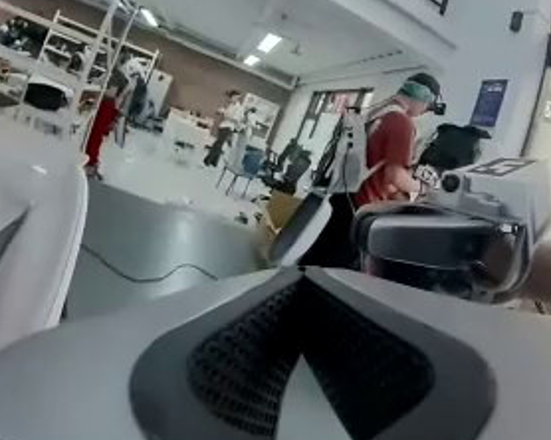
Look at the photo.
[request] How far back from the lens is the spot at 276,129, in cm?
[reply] about 555.4 centimeters
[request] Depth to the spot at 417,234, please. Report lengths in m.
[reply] about 0.186 meters
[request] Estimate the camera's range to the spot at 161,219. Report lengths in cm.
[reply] about 250.0 centimeters
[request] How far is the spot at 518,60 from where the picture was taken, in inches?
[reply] about 69.9 inches
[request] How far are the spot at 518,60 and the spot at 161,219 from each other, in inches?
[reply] about 129.2 inches
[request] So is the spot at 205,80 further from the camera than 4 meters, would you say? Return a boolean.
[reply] true
